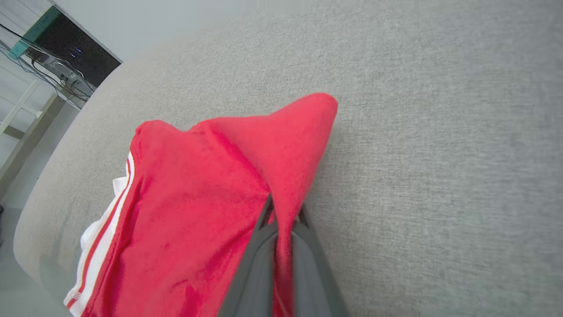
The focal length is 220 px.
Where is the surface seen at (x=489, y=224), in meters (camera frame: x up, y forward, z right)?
(-0.030, 0.094, 0.094)

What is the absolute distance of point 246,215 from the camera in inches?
5.05

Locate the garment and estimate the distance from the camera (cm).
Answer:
[197, 197], 15.0 cm

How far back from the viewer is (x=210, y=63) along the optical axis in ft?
0.905

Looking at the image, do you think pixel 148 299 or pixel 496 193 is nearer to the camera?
pixel 496 193

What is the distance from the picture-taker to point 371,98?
5.83 inches

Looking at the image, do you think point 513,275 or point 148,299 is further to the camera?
point 148,299

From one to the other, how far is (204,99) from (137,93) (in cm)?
18.3

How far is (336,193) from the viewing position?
12.9 centimetres

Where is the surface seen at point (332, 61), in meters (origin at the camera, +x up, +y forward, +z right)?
(0.081, 0.182, 0.044)

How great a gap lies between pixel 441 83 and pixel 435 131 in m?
0.036

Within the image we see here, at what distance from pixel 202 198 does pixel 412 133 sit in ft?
0.456

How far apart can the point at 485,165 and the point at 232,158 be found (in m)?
0.143

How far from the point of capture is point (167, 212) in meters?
0.156

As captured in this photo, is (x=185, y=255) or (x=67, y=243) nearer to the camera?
(x=185, y=255)

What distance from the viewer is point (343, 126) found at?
0.480 ft

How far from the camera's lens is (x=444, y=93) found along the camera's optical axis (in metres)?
0.129

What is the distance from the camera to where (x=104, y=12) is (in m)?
0.694
